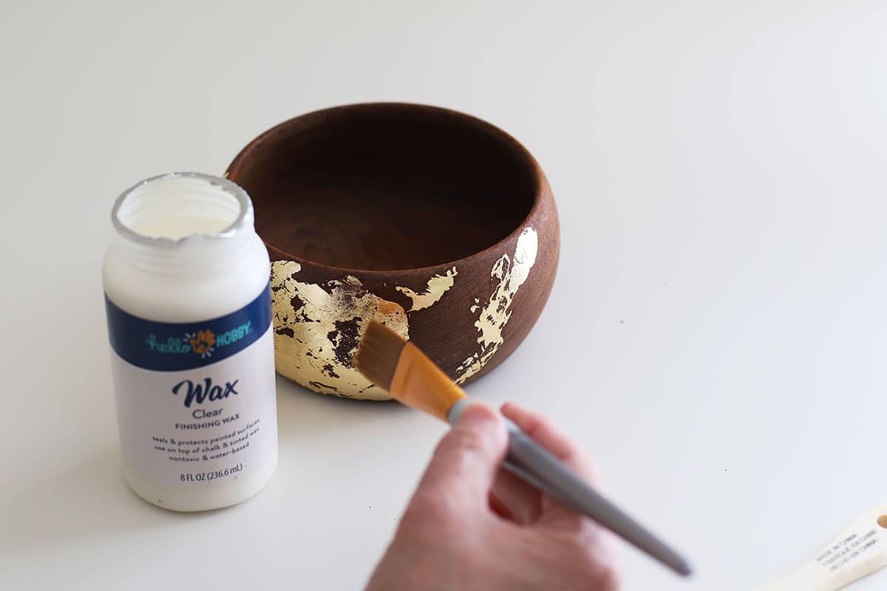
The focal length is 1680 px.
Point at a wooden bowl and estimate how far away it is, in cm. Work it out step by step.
Location: (399, 238)
Edge pixels: (226, 174), (556, 265)
Apparent size = sqrt((556 - 226)^2 + (265 - 174)^2) = 342 px
True size ≈ 14.8 cm
Depth = focal length * true size / apparent size = 1680 * 14.8 / 342 = 72.7 cm
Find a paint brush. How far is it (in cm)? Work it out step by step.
Location: (522, 448)
Edge pixels: (362, 339), (689, 573)
Apparent size = sqrt((689 - 362)^2 + (573 - 339)^2) = 402 px
True size ≈ 13.1 cm
Depth = focal length * true size / apparent size = 1680 * 13.1 / 402 = 54.7 cm
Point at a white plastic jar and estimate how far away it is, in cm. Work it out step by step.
Location: (191, 343)
Edge pixels: (180, 173), (204, 507)
Apparent size = sqrt((204 - 180)^2 + (507 - 173)^2) = 335 px
True size ≈ 11.7 cm
Depth = focal length * true size / apparent size = 1680 * 11.7 / 335 = 58.7 cm
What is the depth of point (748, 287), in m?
0.741
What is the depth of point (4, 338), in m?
0.700
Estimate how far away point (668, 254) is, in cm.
76.7
